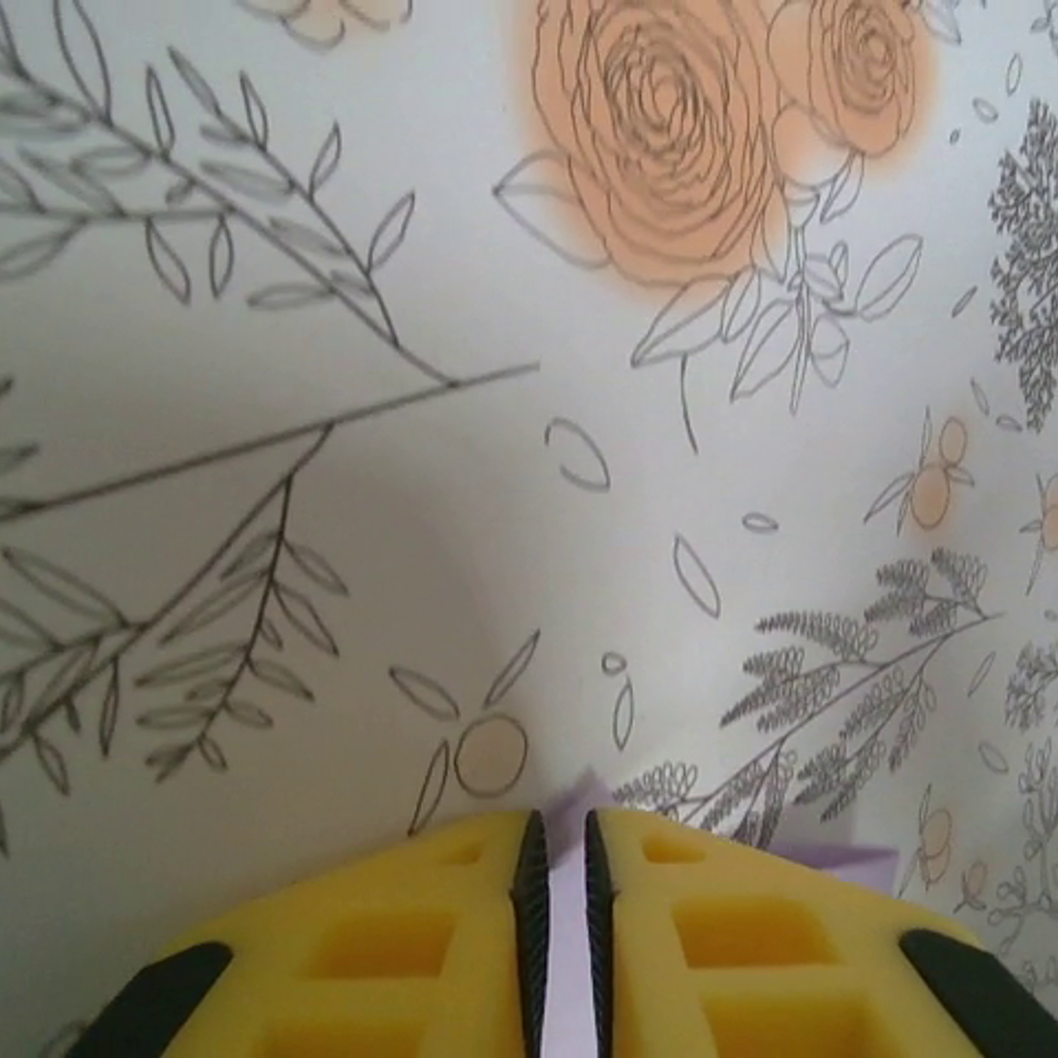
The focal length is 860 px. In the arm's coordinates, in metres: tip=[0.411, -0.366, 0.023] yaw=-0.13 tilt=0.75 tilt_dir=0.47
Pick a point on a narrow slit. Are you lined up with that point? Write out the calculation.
Narrow slit: at (560, 834)
Going straight down, the gripper lands at: (540, 832)
Error right in the image ≈ 0.003 m
Error up in the image ≈ -0.001 m
Image right, in the arm's axes = (cos(yaw), sin(yaw)) = (cos(-0.13), sin(-0.13)) = (0.992, -0.130)
Image up, in the arm's axes = (-sin(yaw), cos(yaw)) = (0.130, 0.992)
Move = error right × image right + error up × image up = 0.003 × (0.992, -0.130) + (-0.001) × (0.130, 0.992) = (0.003, -0.001) m
Goal = tip + move = (0.411, -0.366) + (0.003, -0.001) = (0.414, -0.367) m
Length of the move = √(0.003² + (-0.001)²) = 0.003 m
Lined up (within 0.02 m)? 0.003 < 0.02, so yes
